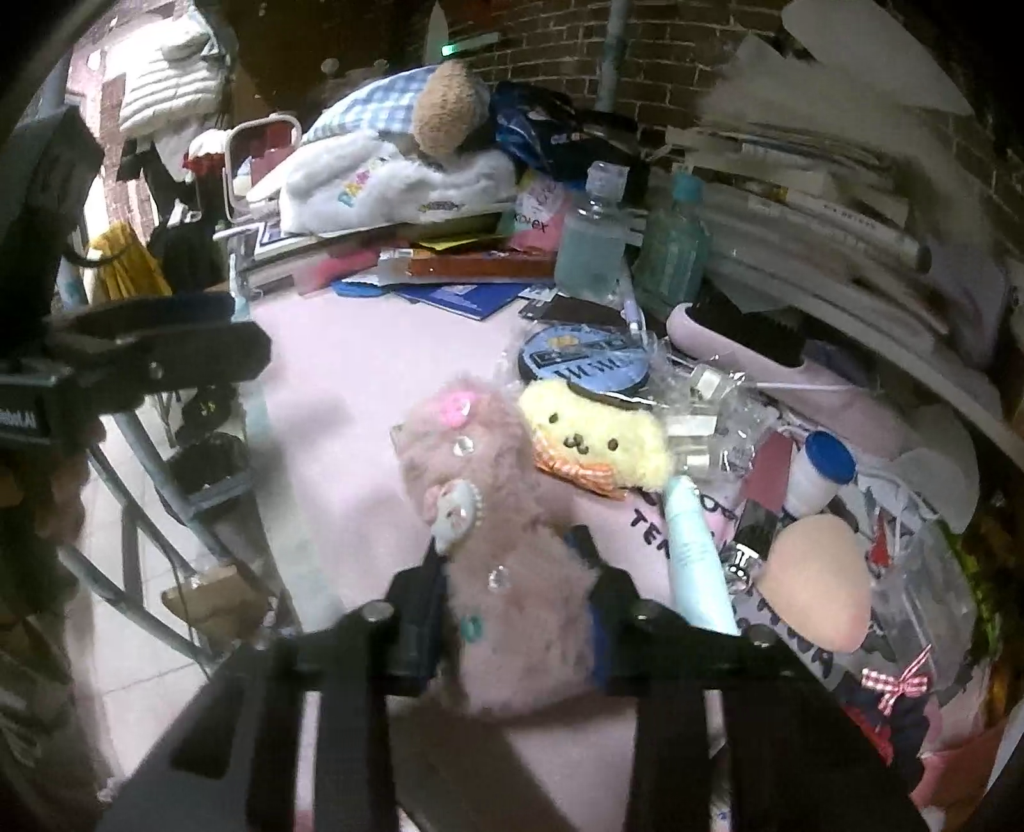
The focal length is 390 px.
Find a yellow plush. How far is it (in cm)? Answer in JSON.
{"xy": [599, 446], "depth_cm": 14.3}
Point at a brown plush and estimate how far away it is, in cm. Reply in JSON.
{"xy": [520, 651], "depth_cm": 7.9}
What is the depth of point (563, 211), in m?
0.29
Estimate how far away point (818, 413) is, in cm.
19.4
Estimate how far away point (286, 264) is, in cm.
25.9
